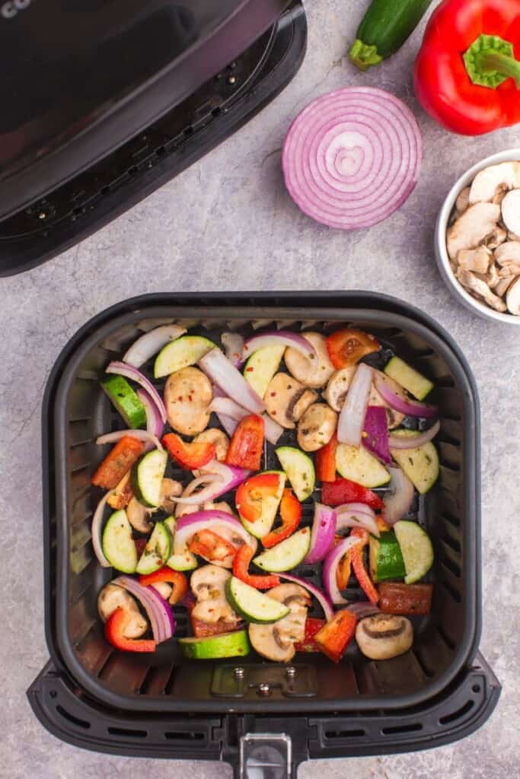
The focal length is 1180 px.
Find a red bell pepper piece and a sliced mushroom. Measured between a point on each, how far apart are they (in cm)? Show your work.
Red bell pepper piece: pixel (361, 565), depth ≈ 69.7 cm
Sliced mushroom: pixel (188, 400), depth ≈ 70.0 cm
Offset across the image ≈ 14.2 cm
Depth offset = 70.0 − 69.7 = 0.3 cm
Total distance = √(offset across the image² + depth offset²) = √(14.2² + 0.3²) = 14.2 cm
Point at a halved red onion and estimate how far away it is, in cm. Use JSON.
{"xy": [352, 157], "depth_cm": 68.2}
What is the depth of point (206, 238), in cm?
71.5
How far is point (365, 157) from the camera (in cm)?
68.1
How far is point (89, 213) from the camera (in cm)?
64.3
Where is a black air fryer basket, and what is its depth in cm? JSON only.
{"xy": [314, 682], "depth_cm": 66.4}
